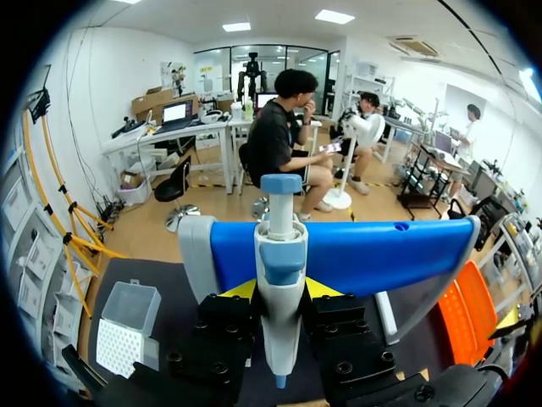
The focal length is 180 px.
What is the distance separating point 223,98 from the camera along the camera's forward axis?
3.12 meters

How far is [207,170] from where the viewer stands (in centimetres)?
222.4

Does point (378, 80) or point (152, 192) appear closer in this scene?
point (152, 192)

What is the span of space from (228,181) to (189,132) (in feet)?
2.08

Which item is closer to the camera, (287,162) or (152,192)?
(287,162)

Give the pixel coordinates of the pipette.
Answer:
(279, 281)

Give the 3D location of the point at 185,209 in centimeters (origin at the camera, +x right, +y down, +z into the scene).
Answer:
(-91.0, -2.2, 158.9)

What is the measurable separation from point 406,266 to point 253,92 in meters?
2.84

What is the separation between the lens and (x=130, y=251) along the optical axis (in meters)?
1.21

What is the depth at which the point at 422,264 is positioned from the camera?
12.1 cm

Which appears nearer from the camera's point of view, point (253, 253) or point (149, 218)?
point (253, 253)

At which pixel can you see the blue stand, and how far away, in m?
[381, 255], 0.112 m

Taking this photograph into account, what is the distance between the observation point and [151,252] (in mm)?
1245

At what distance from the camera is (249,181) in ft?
6.69

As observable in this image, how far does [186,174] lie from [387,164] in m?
3.00

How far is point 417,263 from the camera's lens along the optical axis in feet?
0.39

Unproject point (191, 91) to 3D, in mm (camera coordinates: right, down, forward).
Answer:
(-2410, -3332, 3694)

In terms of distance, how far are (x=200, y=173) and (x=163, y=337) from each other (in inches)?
87.71

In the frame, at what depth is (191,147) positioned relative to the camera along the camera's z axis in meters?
2.84
